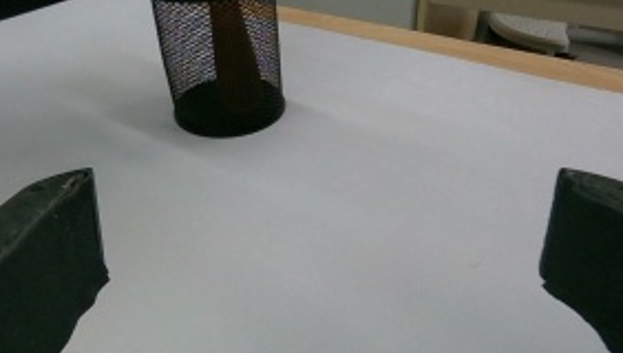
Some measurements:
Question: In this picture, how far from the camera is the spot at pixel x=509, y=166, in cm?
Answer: approx. 29.8 centimetres

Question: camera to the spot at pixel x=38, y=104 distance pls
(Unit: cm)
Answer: approx. 37.0 centimetres

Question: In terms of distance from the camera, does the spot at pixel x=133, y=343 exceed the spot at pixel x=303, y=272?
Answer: no

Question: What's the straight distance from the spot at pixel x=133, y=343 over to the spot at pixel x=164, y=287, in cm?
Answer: approx. 3.0 centimetres

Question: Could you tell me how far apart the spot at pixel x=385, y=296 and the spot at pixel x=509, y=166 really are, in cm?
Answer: approx. 13.0 centimetres

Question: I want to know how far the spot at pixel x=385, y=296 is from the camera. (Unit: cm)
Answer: approx. 22.0 centimetres

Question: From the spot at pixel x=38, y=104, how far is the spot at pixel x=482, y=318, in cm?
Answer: approx. 35.4 centimetres

